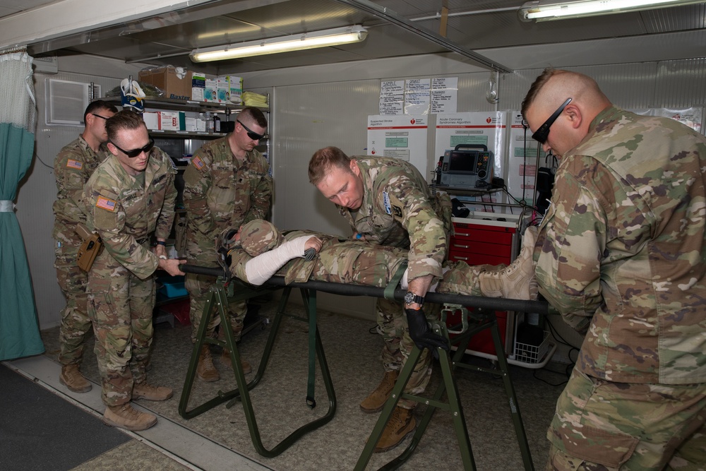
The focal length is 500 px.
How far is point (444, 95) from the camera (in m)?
4.27
